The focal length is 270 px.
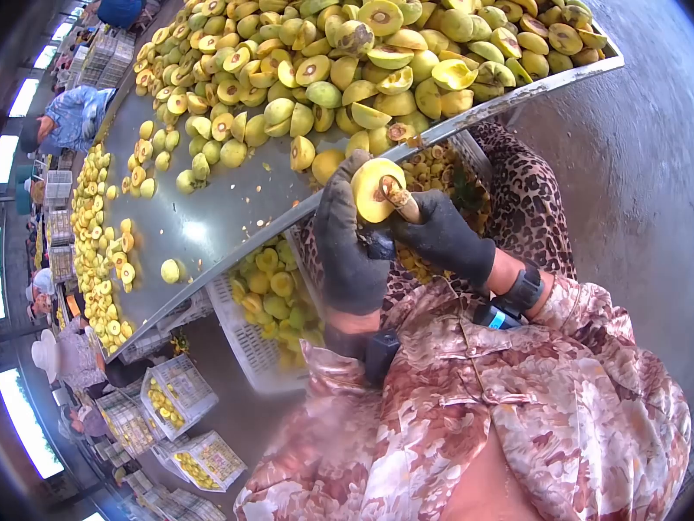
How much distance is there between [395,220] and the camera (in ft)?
0.978

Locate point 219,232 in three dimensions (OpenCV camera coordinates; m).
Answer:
(-0.287, -0.061, 0.548)

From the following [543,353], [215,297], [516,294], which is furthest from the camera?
[215,297]

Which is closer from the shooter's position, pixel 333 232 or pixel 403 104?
pixel 333 232

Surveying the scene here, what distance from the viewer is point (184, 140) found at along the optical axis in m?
0.579

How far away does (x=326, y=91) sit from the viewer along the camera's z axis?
355 millimetres

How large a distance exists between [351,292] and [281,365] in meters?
0.705

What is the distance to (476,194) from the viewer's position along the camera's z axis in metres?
0.596

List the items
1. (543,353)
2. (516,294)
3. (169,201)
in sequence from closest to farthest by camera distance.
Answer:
(543,353) < (516,294) < (169,201)

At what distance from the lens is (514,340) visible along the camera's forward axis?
0.203 meters

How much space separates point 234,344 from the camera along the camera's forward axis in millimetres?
726

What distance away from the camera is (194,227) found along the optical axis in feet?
1.884

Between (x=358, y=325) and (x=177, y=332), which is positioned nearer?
(x=358, y=325)

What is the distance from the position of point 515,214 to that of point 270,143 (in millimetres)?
471

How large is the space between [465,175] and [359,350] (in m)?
0.518

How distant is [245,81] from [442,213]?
1.464 feet

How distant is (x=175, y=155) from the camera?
58.1 centimetres

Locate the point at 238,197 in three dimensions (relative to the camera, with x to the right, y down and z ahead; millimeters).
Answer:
(-230, -131, 519)

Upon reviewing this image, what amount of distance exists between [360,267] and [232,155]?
394 mm

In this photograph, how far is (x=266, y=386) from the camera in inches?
29.53

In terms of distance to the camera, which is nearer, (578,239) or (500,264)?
(500,264)

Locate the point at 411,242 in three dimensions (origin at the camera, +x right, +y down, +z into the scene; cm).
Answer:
(6.8, -1.9, 27.8)

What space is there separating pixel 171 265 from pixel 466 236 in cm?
67.5
